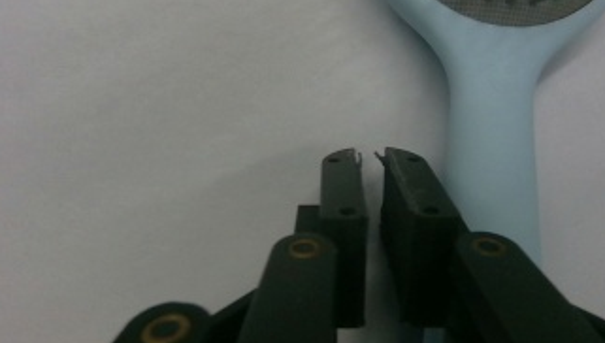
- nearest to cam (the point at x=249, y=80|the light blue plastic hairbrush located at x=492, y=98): light blue plastic hairbrush located at x=492, y=98
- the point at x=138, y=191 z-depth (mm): 118
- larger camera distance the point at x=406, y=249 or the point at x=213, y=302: point at x=213, y=302
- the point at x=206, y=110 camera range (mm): 119
